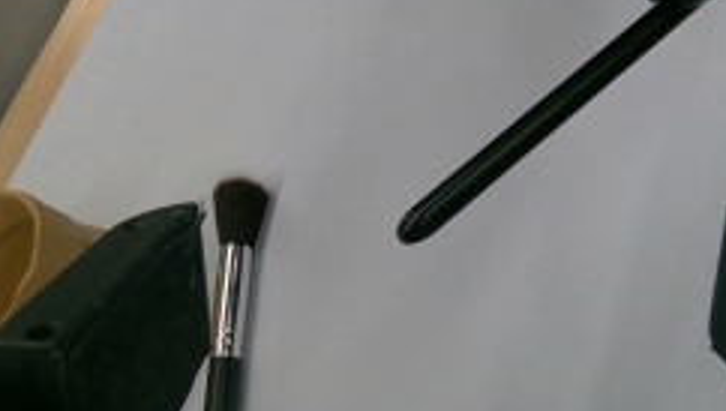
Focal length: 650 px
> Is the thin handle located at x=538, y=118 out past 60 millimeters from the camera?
yes
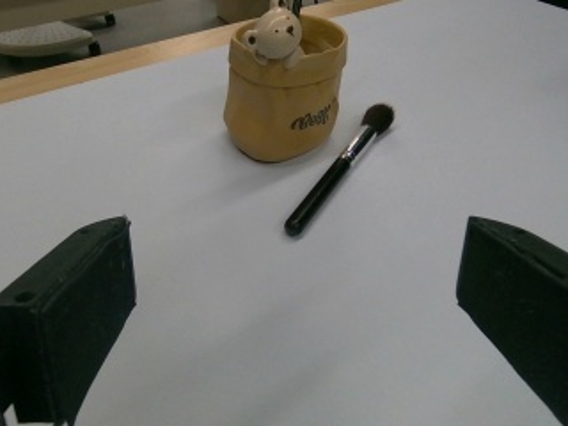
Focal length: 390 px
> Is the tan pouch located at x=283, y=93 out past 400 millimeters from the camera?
no
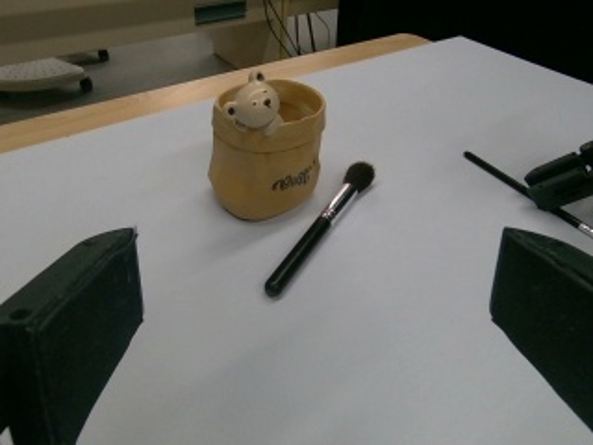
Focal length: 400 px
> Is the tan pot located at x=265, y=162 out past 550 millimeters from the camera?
no
